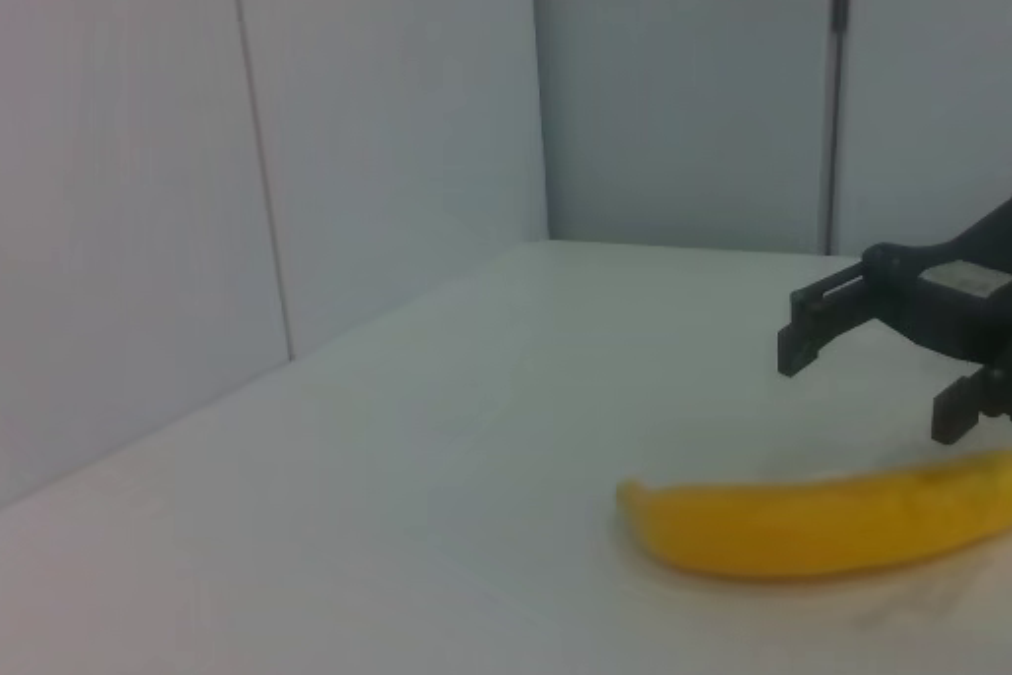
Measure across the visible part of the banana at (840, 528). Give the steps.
Actual size ≈ 3.7 cm
Opposite edges: (836, 481), (844, 573)
Apparent size = √((844 − 836)² + (573 − 481)²) = 92 px
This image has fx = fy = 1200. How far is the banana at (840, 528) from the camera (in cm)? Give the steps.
Depth = focal length × actual size / apparent size = 1200 × 3.7 / 92 = 48.3 cm
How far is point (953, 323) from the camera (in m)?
0.487
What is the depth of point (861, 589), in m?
0.469
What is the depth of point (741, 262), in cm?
93.2
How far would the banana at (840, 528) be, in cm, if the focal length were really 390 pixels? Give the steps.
Depth = focal length × actual size / apparent size = 390 × 3.7 / 92 = 15.7 cm
